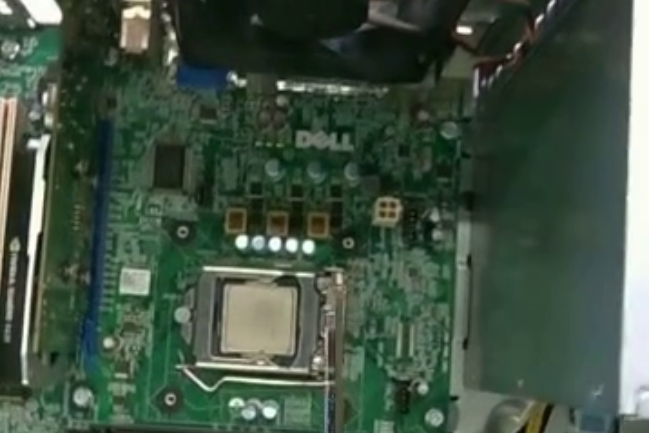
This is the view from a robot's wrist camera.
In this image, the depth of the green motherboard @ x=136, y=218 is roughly 33 cm.
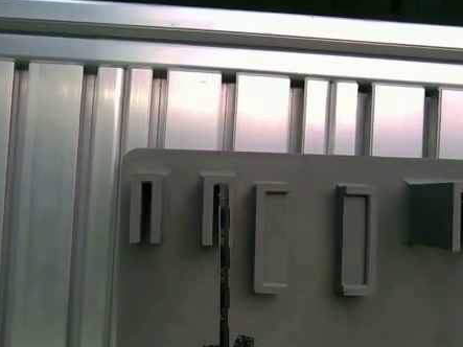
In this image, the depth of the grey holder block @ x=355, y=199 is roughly 22 cm.
